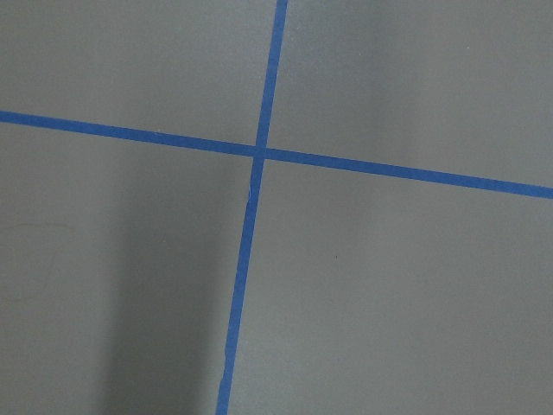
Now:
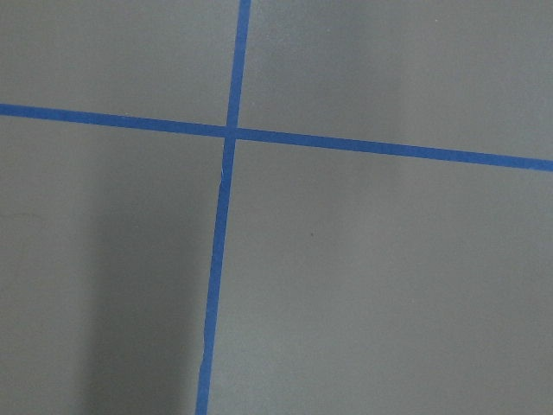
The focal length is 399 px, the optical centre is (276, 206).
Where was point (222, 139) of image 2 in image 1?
[251, 158]
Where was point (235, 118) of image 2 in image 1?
[264, 138]
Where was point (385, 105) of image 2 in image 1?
[412, 130]
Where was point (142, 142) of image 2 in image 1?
[173, 158]
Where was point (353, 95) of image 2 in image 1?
[381, 120]
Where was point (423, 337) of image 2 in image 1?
[439, 359]
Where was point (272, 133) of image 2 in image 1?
[300, 154]
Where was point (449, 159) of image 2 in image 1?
[473, 186]
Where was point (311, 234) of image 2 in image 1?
[333, 254]
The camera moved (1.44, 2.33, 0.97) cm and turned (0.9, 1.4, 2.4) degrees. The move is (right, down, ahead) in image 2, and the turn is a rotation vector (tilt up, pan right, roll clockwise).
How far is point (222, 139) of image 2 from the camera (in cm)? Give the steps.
Match in image 1: (251, 158)
Lens distortion: small
Without the rotation = (251, 158) rotated by (-0.9, -1.4, -2.4) degrees = (239, 166)
Parallax in y = 166 - 139 = 27 px
Pixels from centre = 166 - 206 = -40 px
Depth = (focal length * move down - pixels from centre * move ahead) / parallax = (399 * 2.33 - (-40) * 0.97) / 27 = (929.67 - (-38.8)) / 27 = 968.47 / 27 = 35.9 cm
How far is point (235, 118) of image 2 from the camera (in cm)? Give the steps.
Match in image 1: (264, 138)
Lens distortion: small
Without the rotation = (264, 138) rotated by (-0.9, -1.4, -2.4) degrees = (252, 145)
Parallax in y = 145 - 118 = 27 px
Pixels from centre = 145 - 206 = -61 px
Depth = (focal length * move down - pixels from centre * move ahead) / parallax = (399 * 2.33 - (-61) * 0.97) / 27 = (929.67 - (-59.17)) / 27 = 988.84 / 27 = 36.6 cm
